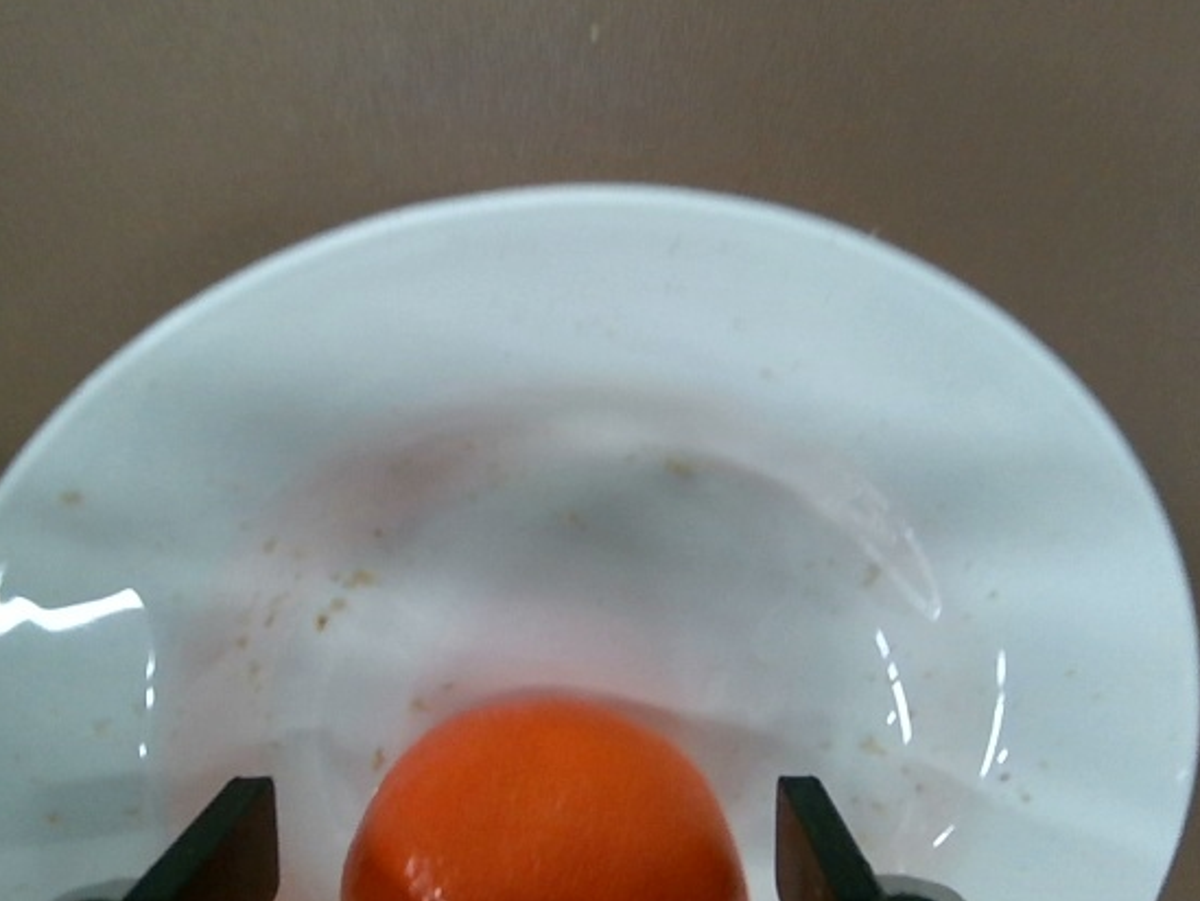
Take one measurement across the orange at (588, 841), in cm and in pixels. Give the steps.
Physical span ≈ 6.4 cm
Edges: (355, 841), (733, 841)
Span in the image = 733 - 355 = 378 px
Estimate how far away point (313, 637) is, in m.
0.160
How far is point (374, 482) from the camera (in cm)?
15.4
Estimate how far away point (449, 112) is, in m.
0.143
